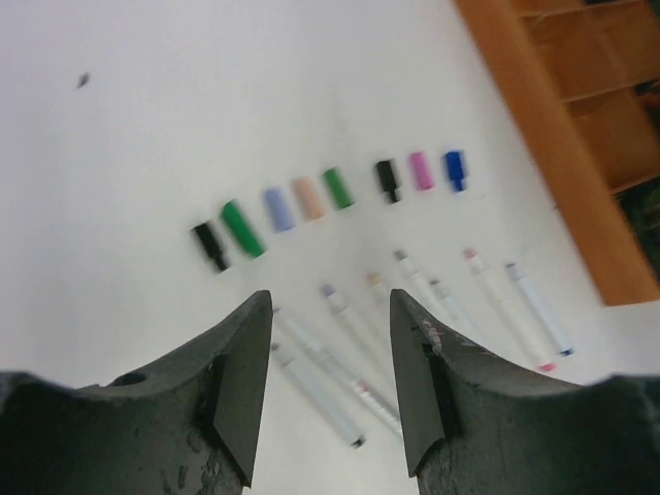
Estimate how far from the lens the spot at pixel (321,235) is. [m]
0.294 m from the camera.

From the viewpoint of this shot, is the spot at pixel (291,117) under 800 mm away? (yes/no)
yes

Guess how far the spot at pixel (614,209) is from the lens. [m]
The spot at pixel (614,209) sits about 0.311 m away.

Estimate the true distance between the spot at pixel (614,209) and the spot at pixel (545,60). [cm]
Roughly 18.3 cm in a straight line.

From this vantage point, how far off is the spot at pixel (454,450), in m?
It's 0.070 m away.

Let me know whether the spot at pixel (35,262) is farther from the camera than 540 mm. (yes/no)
no

